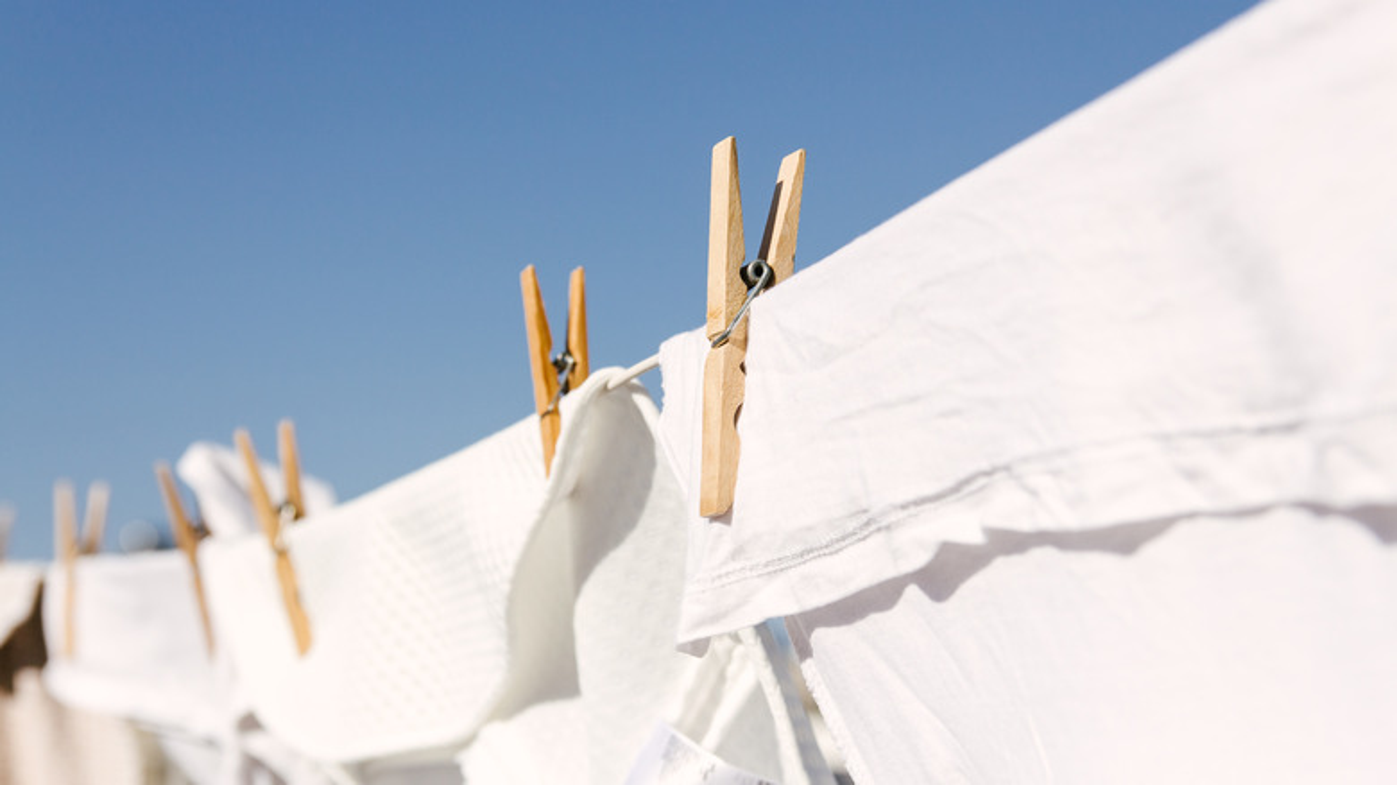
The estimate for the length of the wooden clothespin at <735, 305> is 7.1 centimeters.
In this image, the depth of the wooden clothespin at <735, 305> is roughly 31.5 centimeters.
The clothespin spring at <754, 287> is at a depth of 31.3 centimeters.
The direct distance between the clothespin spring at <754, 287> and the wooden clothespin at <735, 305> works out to 0.5 centimeters.
